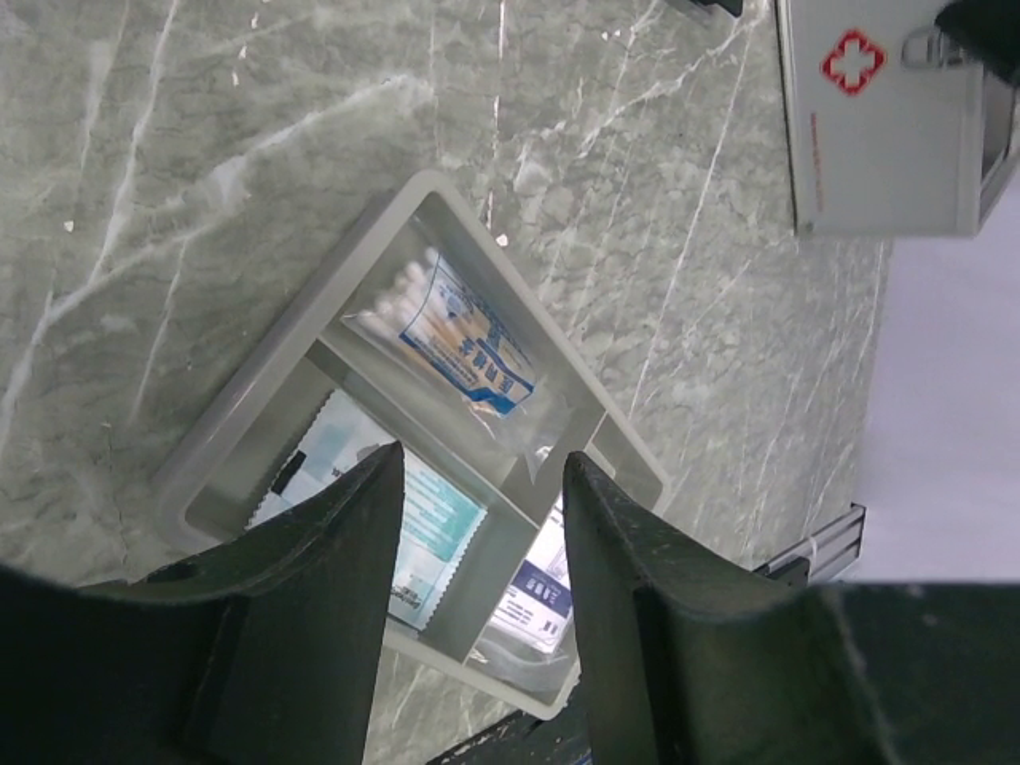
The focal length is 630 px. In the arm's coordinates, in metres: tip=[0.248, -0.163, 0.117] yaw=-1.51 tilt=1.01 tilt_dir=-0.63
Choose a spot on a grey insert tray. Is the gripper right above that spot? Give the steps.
Grey insert tray: pixel (246, 462)
Going straight down, the gripper lands at: (285, 399)
Error right in the image ~ -0.015 m
Error up in the image ~ -0.020 m
Image right, in the arm's axes = (cos(yaw), sin(yaw)) = (cos(-1.51), sin(-1.51)) = (0.061, -0.998)
Image up, in the arm's axes = (-sin(yaw), cos(yaw)) = (0.998, 0.061)
Move = error right * image right + error up * image up = -0.015 * (0.061, -0.998) + (-0.020) * (0.998, 0.061) = (-0.021, 0.014) m
Goal = tip + move = (0.248, -0.163) + (-0.021, 0.014) = (0.227, -0.149) m
Length of the move = sqrt((-0.021)**2 + 0.014**2) = 0.025 m
Lined up (within 0.02 m)? 0.025 >= 0.02, so no
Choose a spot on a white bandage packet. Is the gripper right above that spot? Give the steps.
White bandage packet: pixel (443, 517)
Going straight down, the gripper lands at: (285, 399)
Error right in the image ~ 0.067 m
Error up in the image ~ -0.060 m
Image right, in the arm's axes = (cos(yaw), sin(yaw)) = (cos(-1.51), sin(-1.51)) = (0.061, -0.998)
Image up, in the arm's axes = (-sin(yaw), cos(yaw)) = (0.998, 0.061)
Move = error right * image right + error up * image up = 0.067 * (0.061, -0.998) + (-0.060) * (0.998, 0.061) = (-0.056, -0.071) m
Goal = tip + move = (0.248, -0.163) + (-0.056, -0.071) = (0.192, -0.234) m
Length of the move = sqrt((-0.056)**2 + (-0.071)**2) = 0.090 m
Lined up (within 0.02 m)? 0.090 >= 0.02, so no
